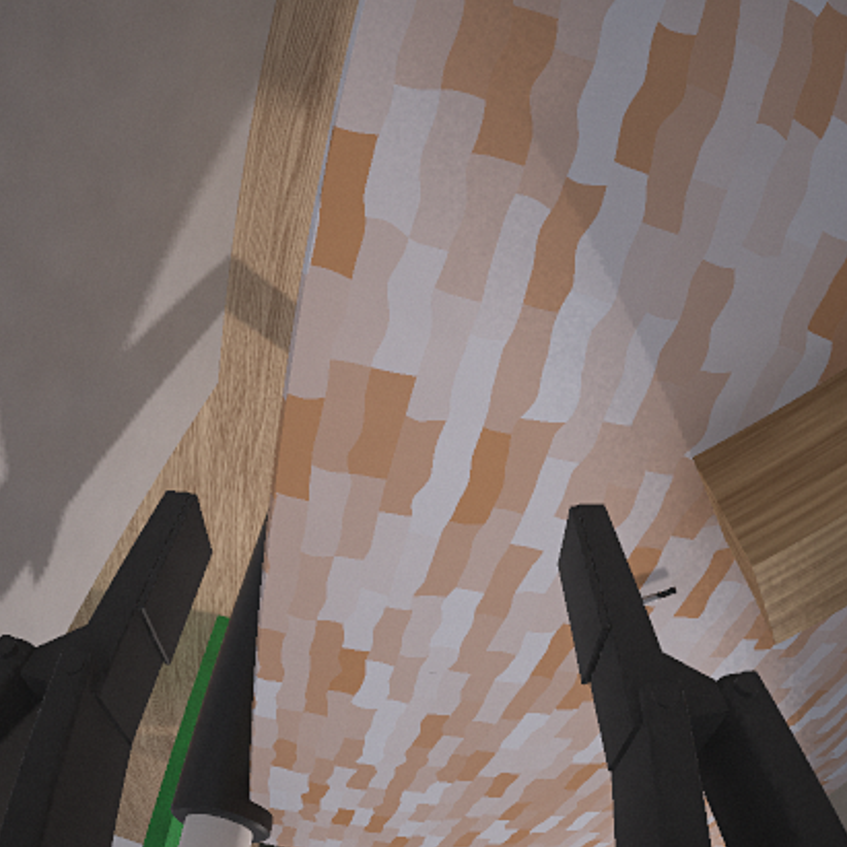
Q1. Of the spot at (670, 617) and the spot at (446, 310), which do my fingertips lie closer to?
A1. The spot at (446, 310).

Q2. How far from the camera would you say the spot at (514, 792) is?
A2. 0.363 m.

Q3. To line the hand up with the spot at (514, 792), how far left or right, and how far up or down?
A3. Right: 0.073 m, down: 0.354 m.

